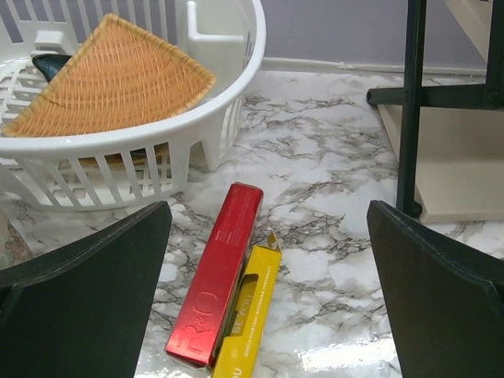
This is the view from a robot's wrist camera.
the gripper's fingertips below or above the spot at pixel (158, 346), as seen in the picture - above
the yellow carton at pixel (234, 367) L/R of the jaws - left
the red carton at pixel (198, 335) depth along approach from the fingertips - 0.8 cm
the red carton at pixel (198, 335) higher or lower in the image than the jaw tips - lower
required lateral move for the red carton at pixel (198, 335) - left
